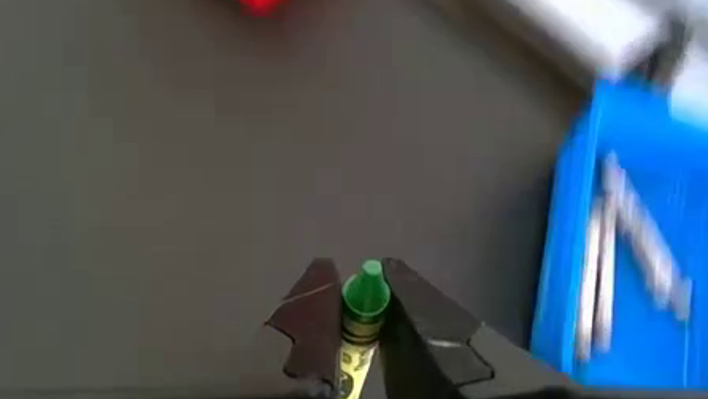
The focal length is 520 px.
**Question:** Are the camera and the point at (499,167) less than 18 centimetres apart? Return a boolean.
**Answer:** False

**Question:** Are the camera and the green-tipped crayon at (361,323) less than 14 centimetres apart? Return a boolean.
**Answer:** True

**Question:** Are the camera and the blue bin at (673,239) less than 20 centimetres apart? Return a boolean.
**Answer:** False

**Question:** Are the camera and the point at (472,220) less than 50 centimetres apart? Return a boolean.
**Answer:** True

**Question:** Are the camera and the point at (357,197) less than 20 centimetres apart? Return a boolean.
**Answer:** False

